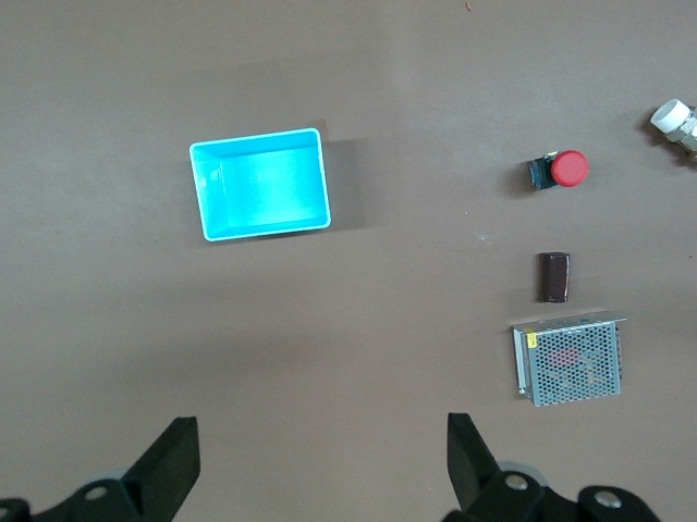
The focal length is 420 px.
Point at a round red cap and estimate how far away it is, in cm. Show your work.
Location: (570, 165)
Opposite edges: (551, 168), (588, 168)
Size in pixels = 588 − 551 = 37 px
Physical size ≈ 4.0 cm
Depth = focal length × physical size ÷ size in pixels = 420 × 4.0 ÷ 37 = 45.4 cm
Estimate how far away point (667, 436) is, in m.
0.58
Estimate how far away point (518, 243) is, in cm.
54.1
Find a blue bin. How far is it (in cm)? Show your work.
Location: (259, 184)
Opposite edges: (197, 193), (323, 177)
Size in pixels = √((323 − 197)² + (193 − 177)²) = 127 px
Physical size ≈ 15.3 cm
Depth = focal length × physical size ÷ size in pixels = 420 × 15.3 ÷ 127 = 50.6 cm
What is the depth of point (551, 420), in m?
0.58
